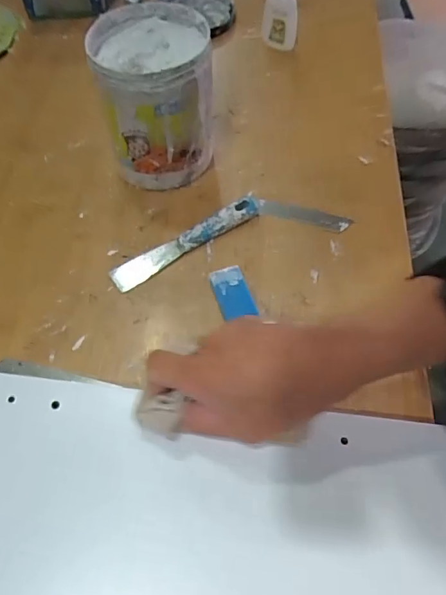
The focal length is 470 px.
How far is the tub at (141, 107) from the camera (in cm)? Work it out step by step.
Edges: (139, 2), (170, 189)
Real size ≈ 16.7 cm
Size in the image = √((170 − 139)² + (189 − 2)²) = 190 px
Depth = focal length × real size / size in the image = 470 × 16.7 / 190 = 41.3 cm
